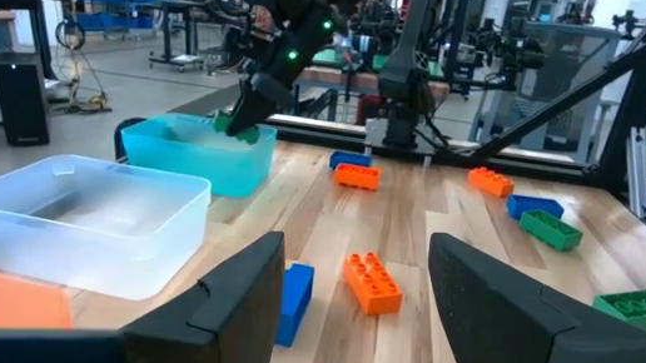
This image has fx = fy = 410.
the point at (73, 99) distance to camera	3.521 metres
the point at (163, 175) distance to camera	0.426 metres
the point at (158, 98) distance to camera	3.794 metres
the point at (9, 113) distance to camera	2.741 metres
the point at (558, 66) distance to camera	2.551 metres
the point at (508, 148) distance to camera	0.788 metres
